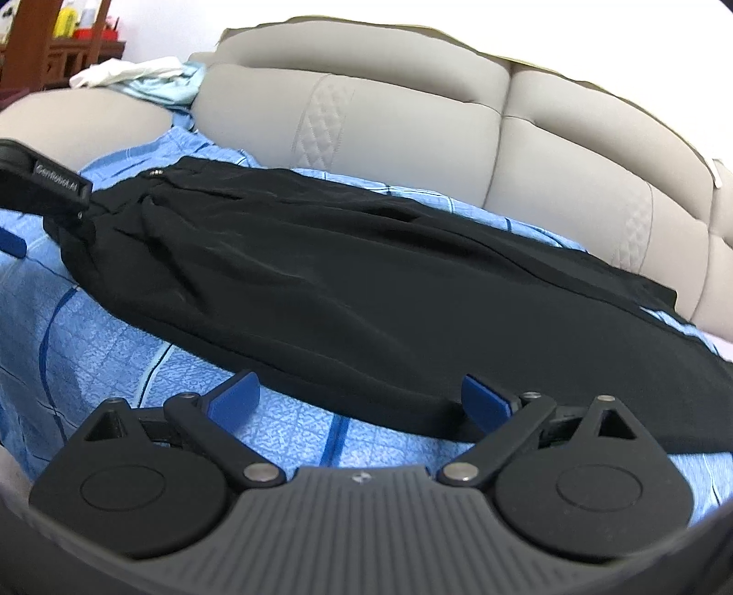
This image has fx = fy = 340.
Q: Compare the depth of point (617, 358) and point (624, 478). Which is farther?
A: Point (617, 358)
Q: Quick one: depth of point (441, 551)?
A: 37 millimetres
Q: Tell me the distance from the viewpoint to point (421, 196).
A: 533 millimetres
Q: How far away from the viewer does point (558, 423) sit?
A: 76 millimetres
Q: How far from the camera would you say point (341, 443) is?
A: 164 millimetres
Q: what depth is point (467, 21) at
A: 537 millimetres
